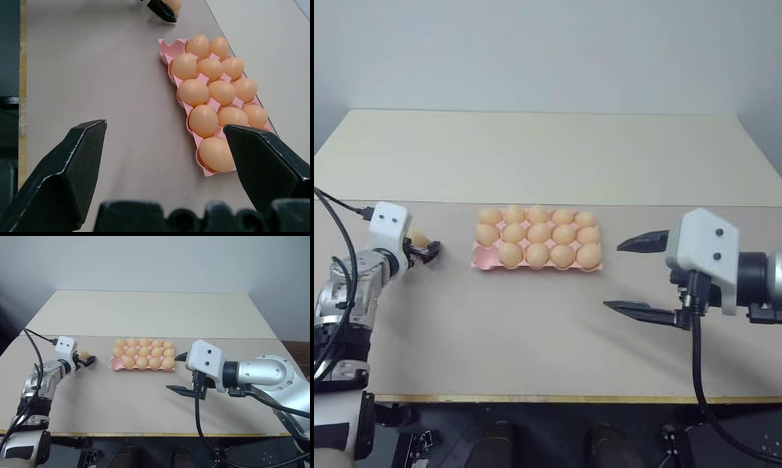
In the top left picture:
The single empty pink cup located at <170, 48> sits 33 centimetres from the camera.
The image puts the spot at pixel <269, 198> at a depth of 7 centimetres.
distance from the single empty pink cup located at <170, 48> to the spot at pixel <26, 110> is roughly 24 centimetres
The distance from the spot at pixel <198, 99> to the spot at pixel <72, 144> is 21 centimetres.
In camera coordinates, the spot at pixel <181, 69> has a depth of 28 centimetres.
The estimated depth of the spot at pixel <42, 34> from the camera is 31 centimetres.
